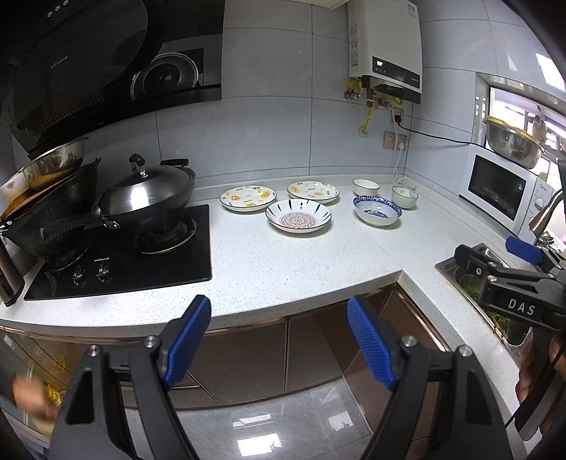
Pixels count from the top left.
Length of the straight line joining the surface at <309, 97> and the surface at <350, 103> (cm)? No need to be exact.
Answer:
About 20 cm.
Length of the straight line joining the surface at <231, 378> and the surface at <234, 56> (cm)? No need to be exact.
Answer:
About 109 cm.
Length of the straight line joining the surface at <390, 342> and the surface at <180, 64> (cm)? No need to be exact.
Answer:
About 82 cm.
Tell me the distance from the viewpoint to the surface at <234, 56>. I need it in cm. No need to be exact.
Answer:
About 55 cm.
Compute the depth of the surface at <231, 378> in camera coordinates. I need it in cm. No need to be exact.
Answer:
About 58 cm.
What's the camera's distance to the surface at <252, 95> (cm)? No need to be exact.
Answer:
About 66 cm.
